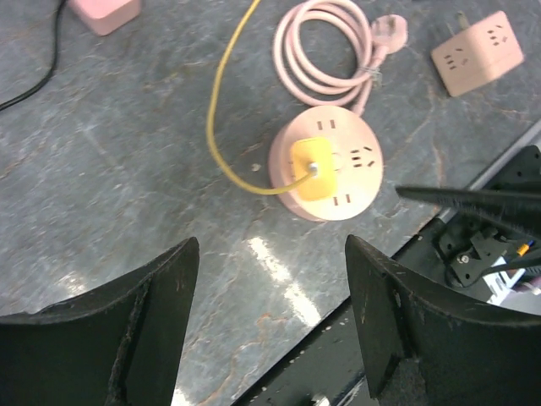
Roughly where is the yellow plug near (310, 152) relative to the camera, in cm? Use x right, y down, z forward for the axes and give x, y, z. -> (2.4, -3.4, 22.2)
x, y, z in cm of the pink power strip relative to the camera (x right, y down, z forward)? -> (-12.2, -13.4, 23.3)
